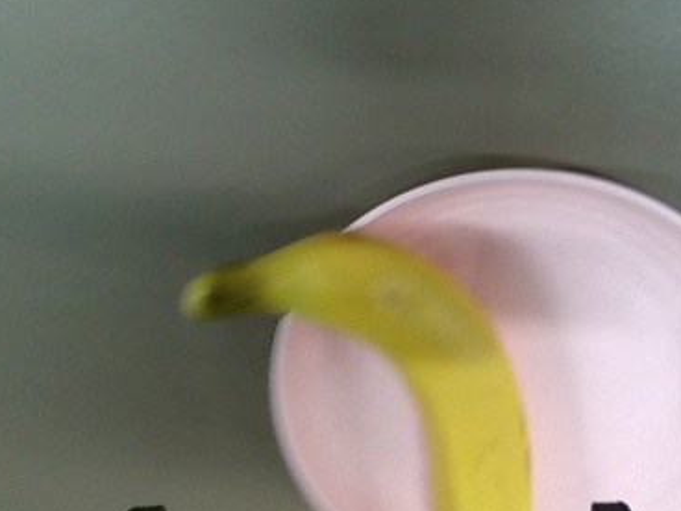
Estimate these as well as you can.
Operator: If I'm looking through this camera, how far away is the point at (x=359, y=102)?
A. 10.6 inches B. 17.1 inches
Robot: A
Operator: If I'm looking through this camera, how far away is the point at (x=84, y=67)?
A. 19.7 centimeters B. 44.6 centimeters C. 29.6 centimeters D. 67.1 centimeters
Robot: C
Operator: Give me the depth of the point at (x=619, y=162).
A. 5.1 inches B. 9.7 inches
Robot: B
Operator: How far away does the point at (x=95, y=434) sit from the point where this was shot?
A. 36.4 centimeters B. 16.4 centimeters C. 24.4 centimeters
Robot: A
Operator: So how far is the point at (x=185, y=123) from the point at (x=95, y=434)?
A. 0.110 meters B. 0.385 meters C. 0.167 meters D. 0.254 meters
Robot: C
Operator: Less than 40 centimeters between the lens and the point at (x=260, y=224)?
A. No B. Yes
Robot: B
